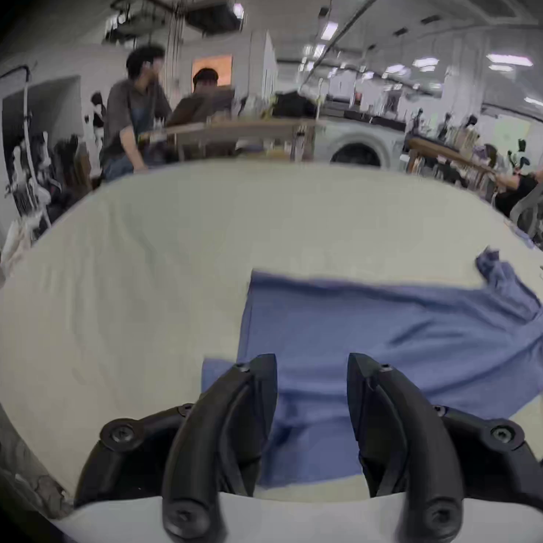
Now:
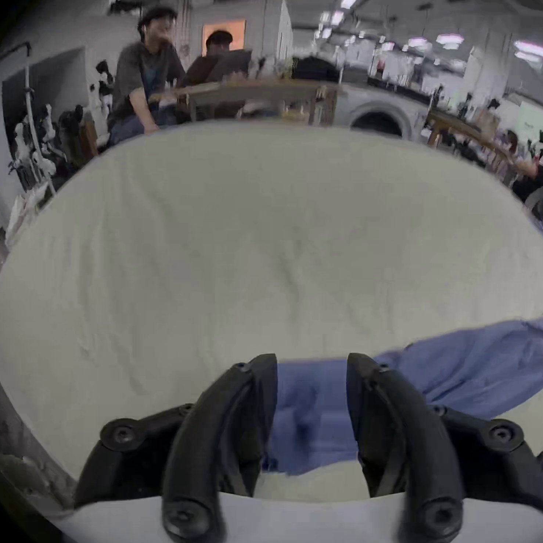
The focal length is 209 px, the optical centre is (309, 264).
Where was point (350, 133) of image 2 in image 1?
[331, 167]
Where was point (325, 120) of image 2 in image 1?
[306, 156]
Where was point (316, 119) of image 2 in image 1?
[297, 155]
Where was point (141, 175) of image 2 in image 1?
[129, 216]
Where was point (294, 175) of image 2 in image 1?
[267, 215]
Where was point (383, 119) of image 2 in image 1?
[362, 150]
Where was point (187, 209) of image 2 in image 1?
[167, 251]
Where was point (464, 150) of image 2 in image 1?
[447, 171]
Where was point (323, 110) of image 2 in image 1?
[305, 146]
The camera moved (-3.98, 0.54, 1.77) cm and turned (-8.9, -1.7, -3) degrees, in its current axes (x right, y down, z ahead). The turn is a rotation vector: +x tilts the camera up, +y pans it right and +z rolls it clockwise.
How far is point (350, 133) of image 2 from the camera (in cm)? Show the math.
Match in image 1: (331, 167)
Lens distortion: too large to triangulate
Depth: about 74.4 cm
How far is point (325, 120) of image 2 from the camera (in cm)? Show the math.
Match in image 1: (306, 156)
Lens distortion: too large to triangulate
Depth: about 107.3 cm
